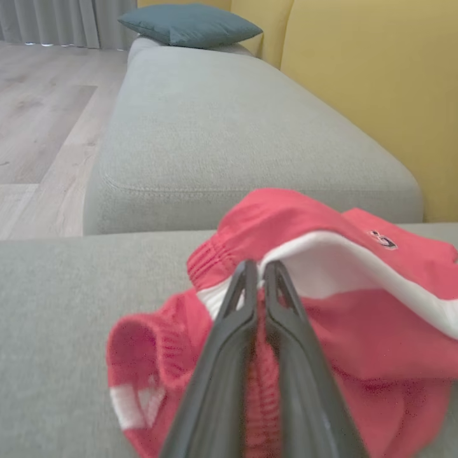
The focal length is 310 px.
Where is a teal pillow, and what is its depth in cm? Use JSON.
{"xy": [190, 23], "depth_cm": 125.1}
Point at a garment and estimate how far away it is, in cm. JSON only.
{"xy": [392, 319], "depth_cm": 14.1}
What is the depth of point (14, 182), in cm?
95.1
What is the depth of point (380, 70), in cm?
70.7
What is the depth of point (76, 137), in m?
1.274
